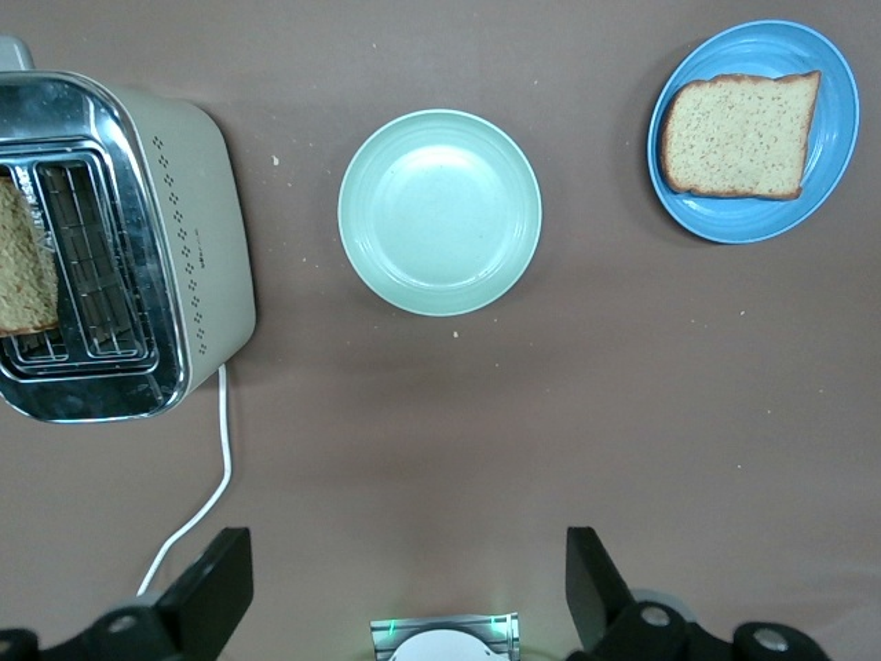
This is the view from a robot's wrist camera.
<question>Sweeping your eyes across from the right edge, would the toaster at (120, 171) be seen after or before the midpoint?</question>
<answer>After.</answer>
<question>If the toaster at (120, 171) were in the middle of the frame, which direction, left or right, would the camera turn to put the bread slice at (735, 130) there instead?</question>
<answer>Right.</answer>
